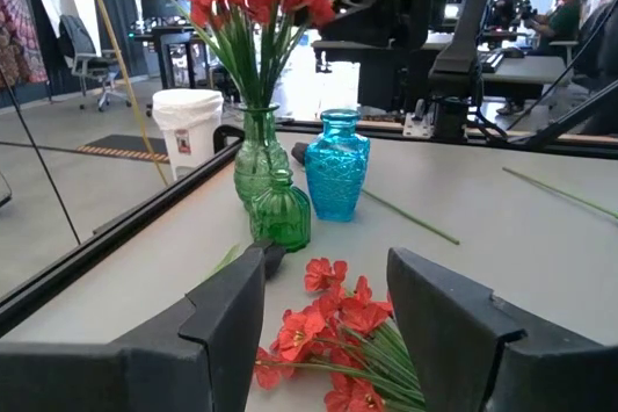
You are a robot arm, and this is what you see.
When passing the green vase at pixel [280, 214] over to the green stem at pixel [423, 224], does the object travel rightward in the photo?
Options: no | yes
yes
If the green stem at pixel [423, 224] were mistakenly moved to exactly where the green vase at pixel [280, 214] is, would it shift to the right or left?
Options: left | right
left
